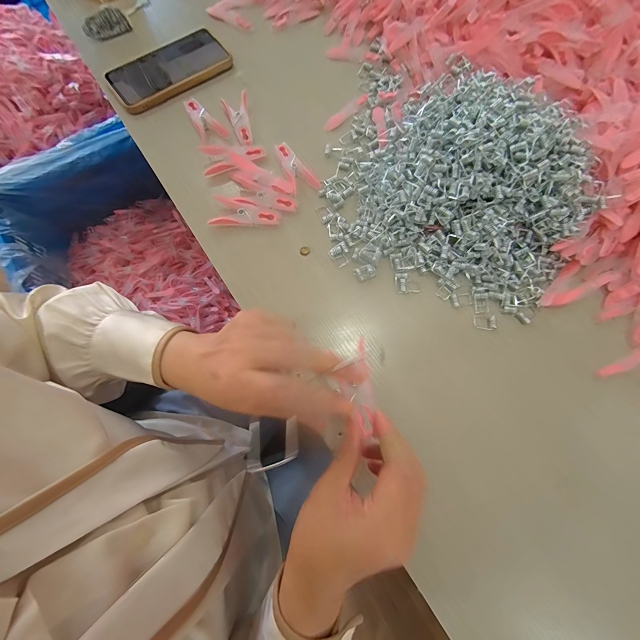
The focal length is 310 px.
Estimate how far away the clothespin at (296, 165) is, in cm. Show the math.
Opposite edges: (277, 145), (318, 189)
True size ≈ 7.3 cm
Size in pixels = √((318 - 277)² + (189 - 145)²) = 60 px
Distance from the camera = focal length × true size / size in pixels = 310 × 7.3 / 60 = 37.7 cm
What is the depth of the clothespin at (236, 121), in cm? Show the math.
Opposite edges: (242, 90), (250, 145)
True size ≈ 7.0 cm
Size in pixels = √((250 - 242)² + (145 - 90)²) = 56 px
Distance from the camera = focal length × true size / size in pixels = 310 × 7.0 / 56 = 38.8 cm
